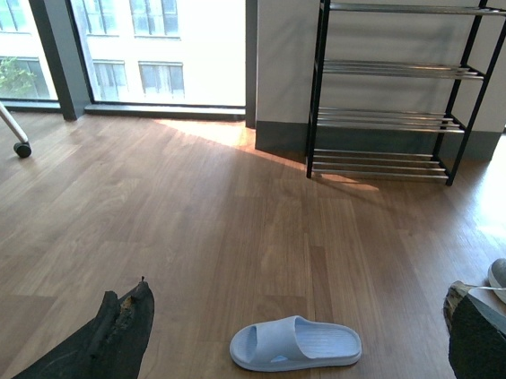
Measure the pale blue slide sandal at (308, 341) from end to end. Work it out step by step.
True size ≈ 24.2 cm
Edge pixels: (229, 349), (359, 336)
Size in pixels = sqrt((359 - 229)^2 + (349 - 336)^2) = 131 px
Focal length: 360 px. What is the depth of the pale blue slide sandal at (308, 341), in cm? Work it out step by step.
Depth = focal length * true size / size in pixels = 360 * 24.2 / 131 = 66.5 cm
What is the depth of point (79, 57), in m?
1.66
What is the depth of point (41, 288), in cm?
77.1
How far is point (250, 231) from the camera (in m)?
0.96
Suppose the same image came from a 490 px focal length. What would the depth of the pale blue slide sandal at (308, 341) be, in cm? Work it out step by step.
Depth = focal length * true size / size in pixels = 490 * 24.2 / 131 = 90.5 cm
